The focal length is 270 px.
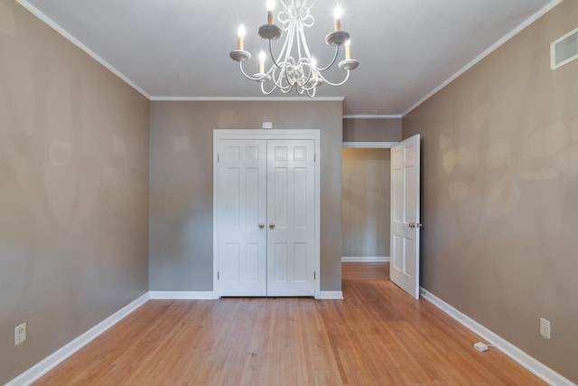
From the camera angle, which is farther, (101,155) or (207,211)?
(207,211)

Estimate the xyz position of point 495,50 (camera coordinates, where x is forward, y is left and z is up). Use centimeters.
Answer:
(243, -186, 128)

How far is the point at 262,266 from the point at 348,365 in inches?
67.5

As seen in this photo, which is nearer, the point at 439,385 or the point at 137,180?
the point at 439,385

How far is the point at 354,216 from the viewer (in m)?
5.74

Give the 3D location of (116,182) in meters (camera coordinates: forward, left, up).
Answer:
(2.93, 1.88, 0.12)

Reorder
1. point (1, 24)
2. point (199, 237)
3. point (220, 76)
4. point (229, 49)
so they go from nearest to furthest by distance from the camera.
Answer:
point (1, 24), point (229, 49), point (220, 76), point (199, 237)

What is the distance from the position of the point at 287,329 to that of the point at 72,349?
189 cm

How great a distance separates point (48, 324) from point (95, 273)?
57 cm

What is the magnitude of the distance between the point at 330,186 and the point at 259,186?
95cm

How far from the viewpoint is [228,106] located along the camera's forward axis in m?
3.63

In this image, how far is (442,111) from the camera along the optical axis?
3.27m

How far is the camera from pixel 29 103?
1.94m

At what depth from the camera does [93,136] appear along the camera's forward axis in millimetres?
2586

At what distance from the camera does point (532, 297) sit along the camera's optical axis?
2.06 metres

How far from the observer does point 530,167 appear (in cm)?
207

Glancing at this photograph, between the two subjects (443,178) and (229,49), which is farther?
(443,178)

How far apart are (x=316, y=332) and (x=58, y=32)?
11.3ft

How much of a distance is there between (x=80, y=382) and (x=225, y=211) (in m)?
2.09

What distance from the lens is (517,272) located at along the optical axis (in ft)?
7.21

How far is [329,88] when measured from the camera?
10.8ft

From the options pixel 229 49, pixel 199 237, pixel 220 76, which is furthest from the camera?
pixel 199 237

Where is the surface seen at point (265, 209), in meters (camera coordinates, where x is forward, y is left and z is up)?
(3.59, 0.32, -0.22)
